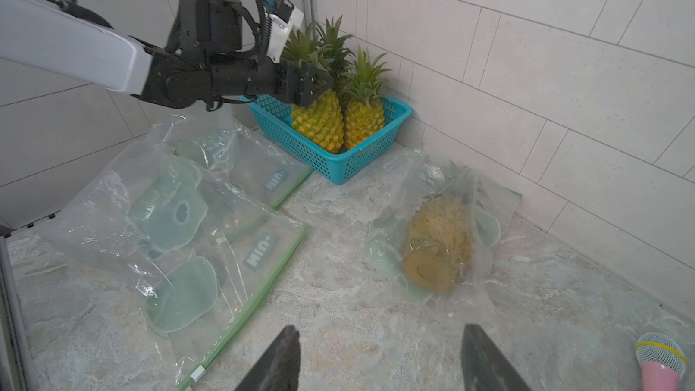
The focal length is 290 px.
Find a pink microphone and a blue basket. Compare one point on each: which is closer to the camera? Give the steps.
Pink microphone: pixel (656, 368), depth ≈ 39.0 cm
Blue basket: pixel (350, 162), depth ≈ 59.7 cm
Compare the depths: 39.0 < 59.7
Closer: pink microphone
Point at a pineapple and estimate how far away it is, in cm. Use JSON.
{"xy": [318, 116], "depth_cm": 58.1}
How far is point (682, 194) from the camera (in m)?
0.43
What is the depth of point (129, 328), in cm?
41.8
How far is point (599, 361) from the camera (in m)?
0.42
